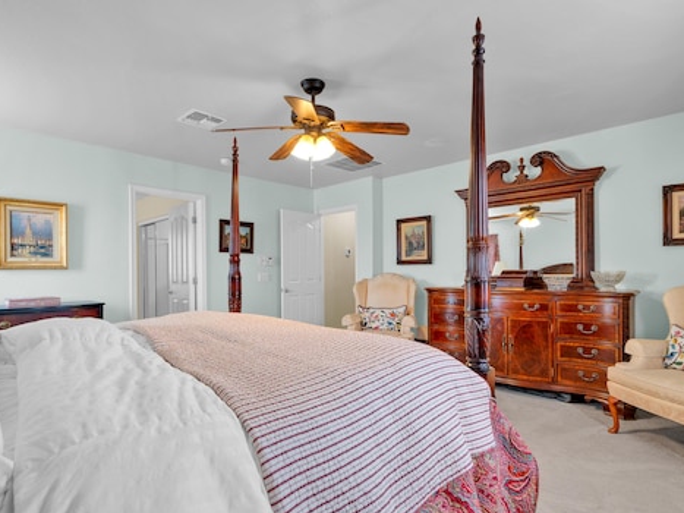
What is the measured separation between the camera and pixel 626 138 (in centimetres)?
359

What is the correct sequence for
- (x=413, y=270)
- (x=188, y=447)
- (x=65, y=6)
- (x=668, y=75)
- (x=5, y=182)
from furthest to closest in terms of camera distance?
(x=413, y=270)
(x=5, y=182)
(x=668, y=75)
(x=65, y=6)
(x=188, y=447)

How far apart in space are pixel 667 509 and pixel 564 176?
2971 millimetres

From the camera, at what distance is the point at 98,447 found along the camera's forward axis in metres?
0.66

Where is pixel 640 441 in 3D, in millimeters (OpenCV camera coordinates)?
(2107, 1311, 2598)

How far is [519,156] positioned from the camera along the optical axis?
13.8ft

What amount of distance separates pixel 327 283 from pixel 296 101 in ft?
15.5

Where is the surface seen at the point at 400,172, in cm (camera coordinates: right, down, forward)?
(79, -112, 519)

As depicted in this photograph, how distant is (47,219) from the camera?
373 centimetres

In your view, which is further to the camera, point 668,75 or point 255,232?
point 255,232

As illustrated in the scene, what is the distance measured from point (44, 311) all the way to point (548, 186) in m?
4.93

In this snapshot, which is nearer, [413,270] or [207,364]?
[207,364]

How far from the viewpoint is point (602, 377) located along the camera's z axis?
3212mm

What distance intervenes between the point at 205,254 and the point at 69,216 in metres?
1.45

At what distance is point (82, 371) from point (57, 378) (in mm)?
76

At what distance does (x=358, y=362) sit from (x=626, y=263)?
350cm

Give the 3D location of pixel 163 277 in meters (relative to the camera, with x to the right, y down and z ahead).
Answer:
(-2.57, 0.32, 5.48)

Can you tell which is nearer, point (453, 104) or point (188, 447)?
point (188, 447)

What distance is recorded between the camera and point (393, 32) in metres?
2.22

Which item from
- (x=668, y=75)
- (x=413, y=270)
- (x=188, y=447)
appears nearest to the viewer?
(x=188, y=447)

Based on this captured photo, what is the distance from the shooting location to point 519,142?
404 cm

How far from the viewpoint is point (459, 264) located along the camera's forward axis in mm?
4675

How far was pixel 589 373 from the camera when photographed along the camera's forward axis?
3.29 m
